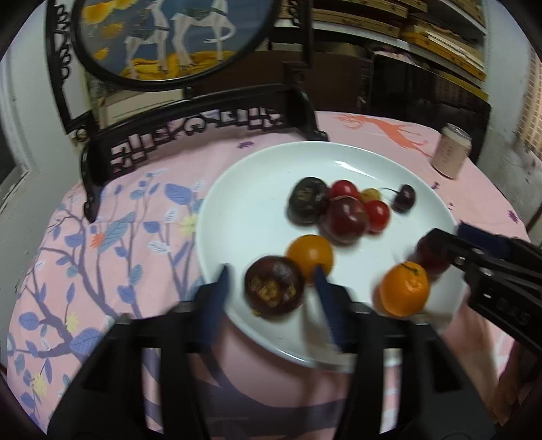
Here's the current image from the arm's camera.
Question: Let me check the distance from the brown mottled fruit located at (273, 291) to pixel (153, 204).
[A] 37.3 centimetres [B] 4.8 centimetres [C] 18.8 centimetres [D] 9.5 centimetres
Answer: C

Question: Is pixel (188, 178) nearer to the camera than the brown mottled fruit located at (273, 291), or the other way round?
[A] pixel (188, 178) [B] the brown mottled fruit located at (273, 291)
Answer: B

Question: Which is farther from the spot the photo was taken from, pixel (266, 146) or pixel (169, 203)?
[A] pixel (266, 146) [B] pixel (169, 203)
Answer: A

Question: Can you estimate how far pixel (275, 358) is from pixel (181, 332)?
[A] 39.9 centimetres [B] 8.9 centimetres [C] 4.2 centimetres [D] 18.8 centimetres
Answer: B

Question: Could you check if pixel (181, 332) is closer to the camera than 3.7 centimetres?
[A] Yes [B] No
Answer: B

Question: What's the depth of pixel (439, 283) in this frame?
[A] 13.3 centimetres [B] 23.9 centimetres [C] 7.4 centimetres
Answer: A

